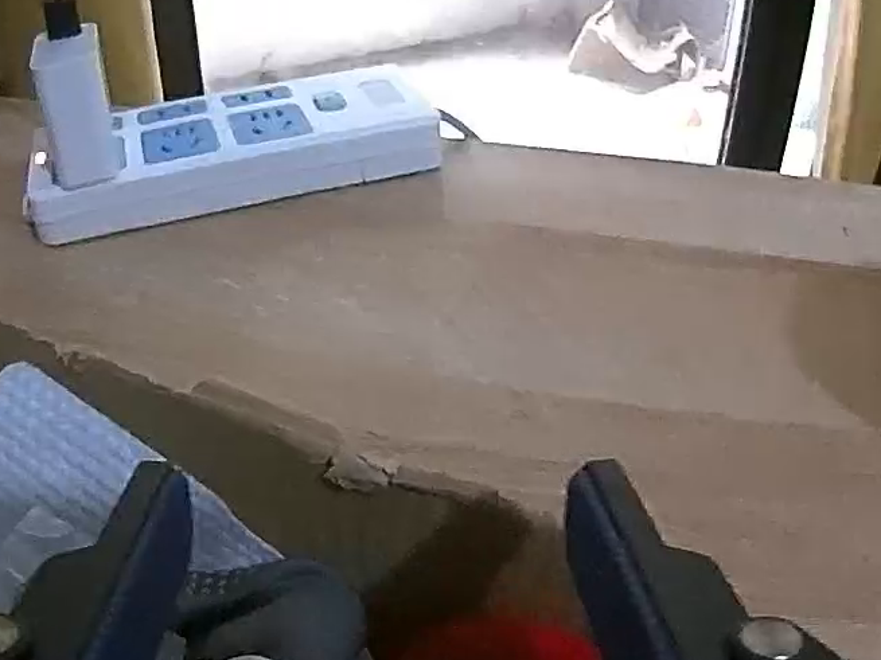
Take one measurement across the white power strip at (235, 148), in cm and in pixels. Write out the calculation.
Physical size ≈ 18.6 cm
Edges: (25, 191), (431, 109)
Apparent size = √((431 − 25)² + (191 − 109)²) = 414 px
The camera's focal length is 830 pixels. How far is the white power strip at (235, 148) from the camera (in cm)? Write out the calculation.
Depth = focal length × physical size / apparent size = 830 × 18.6 / 414 = 37.3 cm
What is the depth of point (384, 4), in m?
2.31
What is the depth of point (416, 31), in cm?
237.4
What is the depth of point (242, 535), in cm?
17.5
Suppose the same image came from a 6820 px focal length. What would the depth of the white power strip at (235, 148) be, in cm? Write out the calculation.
Depth = focal length × physical size / apparent size = 6820 × 18.6 / 414 = 306.4 cm
